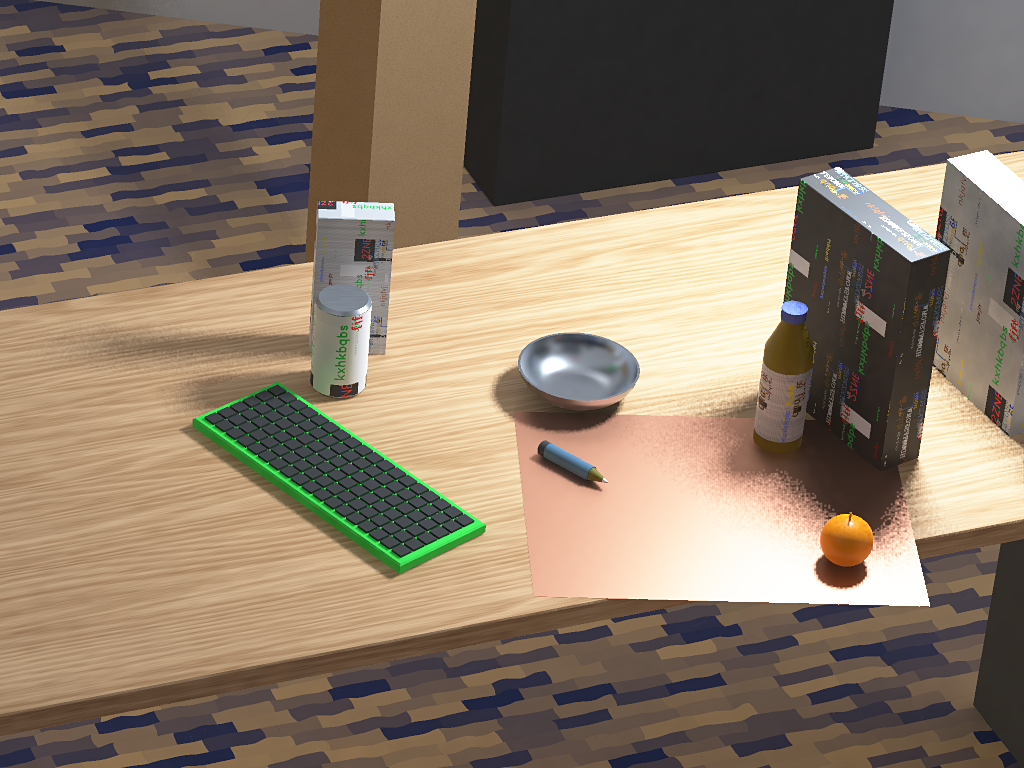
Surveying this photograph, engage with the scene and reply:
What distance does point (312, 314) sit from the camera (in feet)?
16.886

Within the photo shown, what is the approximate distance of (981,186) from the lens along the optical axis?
5080 millimetres

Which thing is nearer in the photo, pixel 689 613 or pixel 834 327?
pixel 834 327

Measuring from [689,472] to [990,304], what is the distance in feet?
1.363

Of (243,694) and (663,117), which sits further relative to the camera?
(663,117)

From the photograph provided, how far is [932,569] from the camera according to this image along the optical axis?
6532mm

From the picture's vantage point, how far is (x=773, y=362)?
5014 mm

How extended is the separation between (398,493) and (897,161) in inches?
108.96

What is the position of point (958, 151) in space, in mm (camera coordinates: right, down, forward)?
(776, -404, 7568)

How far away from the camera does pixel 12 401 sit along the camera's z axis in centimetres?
504.5

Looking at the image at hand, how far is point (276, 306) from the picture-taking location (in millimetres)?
5254

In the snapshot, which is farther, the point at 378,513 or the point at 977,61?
the point at 977,61

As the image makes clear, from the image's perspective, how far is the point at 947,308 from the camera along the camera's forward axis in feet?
17.054

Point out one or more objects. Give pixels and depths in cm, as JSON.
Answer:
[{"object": "bottle", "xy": [784, 382], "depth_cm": 502.1}]

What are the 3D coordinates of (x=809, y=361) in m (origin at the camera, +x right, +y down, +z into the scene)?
(0.343, -0.026, 5.019)

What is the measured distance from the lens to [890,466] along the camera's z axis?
5.066 metres

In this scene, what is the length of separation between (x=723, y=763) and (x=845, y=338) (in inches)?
47.93

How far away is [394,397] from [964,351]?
0.683m
